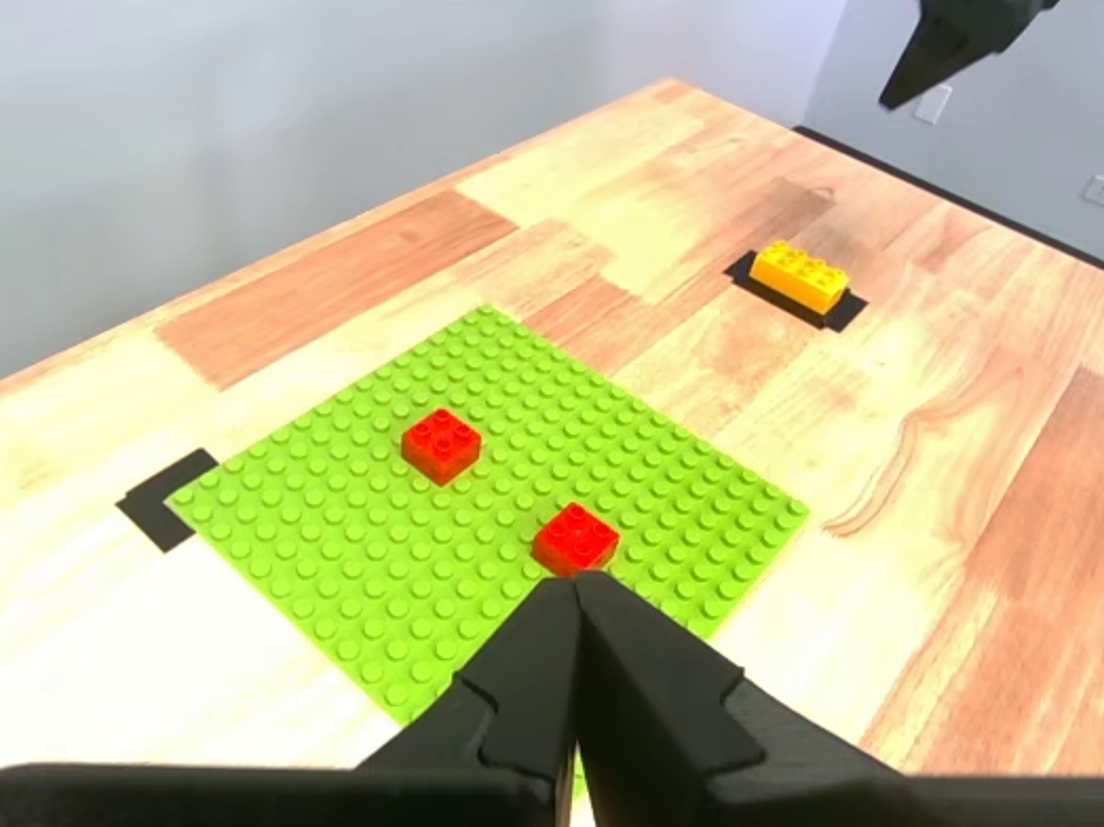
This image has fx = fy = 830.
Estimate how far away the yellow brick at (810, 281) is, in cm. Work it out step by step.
Actual size: about 6.8 cm
Endpoints: (758, 253), (839, 297)
Size in pixels = sqrt((839 - 758)^2 + (297 - 253)^2) = 92 px
Depth = focal length * actual size / size in pixels = 830 * 6.8 / 92 = 61.3 cm
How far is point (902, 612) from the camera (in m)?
0.438
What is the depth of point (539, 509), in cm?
45.9
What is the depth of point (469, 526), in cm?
44.5
